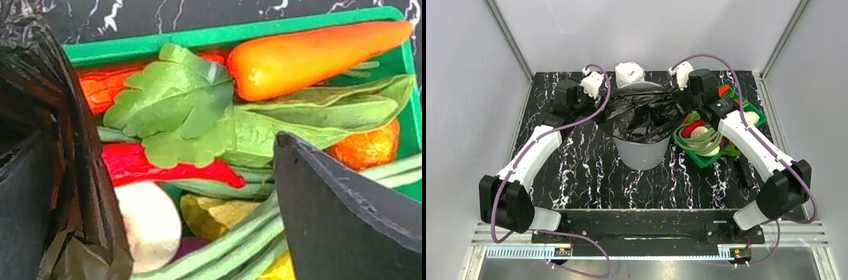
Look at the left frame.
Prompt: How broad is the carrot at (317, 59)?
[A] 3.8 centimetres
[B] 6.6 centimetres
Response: [A]

